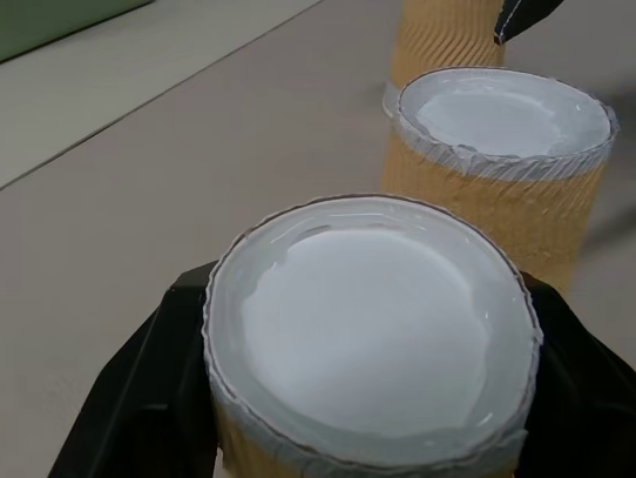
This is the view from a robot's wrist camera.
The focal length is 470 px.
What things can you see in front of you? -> I can see ribbed tan paper cups with whitish ends, black gripper fingers, a grey-beige surface and a green area in the corner.
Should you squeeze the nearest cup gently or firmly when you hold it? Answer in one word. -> Gently
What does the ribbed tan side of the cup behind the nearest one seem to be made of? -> It seems to be made of corrugated paper or thin cardboard.
Are the camera and the spot at pixel 465,208 more than 10 inches apart? (yes/no) -> No
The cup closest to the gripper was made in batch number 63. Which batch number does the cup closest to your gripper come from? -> Batch number 63
From where the camera stands, is the upside-down paper cup near 369,368 or the spot at pixel 9,317 closer? -> The upside-down paper cup near 369,368, it seems.
What's the depth to the spot at pixel 480,98, in inches? -> It's 5.2 inches away.
